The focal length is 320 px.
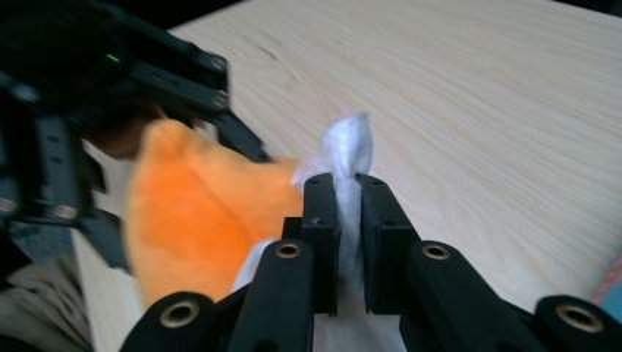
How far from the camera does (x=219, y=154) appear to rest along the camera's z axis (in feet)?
0.393

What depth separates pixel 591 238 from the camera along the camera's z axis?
0.206 m

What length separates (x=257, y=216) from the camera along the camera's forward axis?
0.352 feet

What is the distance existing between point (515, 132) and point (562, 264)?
0.121m

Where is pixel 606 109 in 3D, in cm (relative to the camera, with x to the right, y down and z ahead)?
(25.9, -5.8, 27.8)

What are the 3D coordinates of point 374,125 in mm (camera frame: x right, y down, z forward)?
(60, -47, 300)

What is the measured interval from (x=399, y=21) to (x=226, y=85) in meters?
0.342

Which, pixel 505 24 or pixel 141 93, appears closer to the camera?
pixel 141 93

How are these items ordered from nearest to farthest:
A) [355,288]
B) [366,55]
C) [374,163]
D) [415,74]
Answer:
[355,288], [374,163], [415,74], [366,55]

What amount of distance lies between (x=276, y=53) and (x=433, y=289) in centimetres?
39.8

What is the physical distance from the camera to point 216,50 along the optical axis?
1.417 ft

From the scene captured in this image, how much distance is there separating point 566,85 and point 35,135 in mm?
410

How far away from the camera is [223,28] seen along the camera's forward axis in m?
0.474

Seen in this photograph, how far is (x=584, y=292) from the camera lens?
186mm

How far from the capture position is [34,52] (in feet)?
0.423

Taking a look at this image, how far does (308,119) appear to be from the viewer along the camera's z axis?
0.316 metres

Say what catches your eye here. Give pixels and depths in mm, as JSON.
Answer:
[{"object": "folded white wipe", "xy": [349, 156], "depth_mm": 104}]

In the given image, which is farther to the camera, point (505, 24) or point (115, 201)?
point (505, 24)
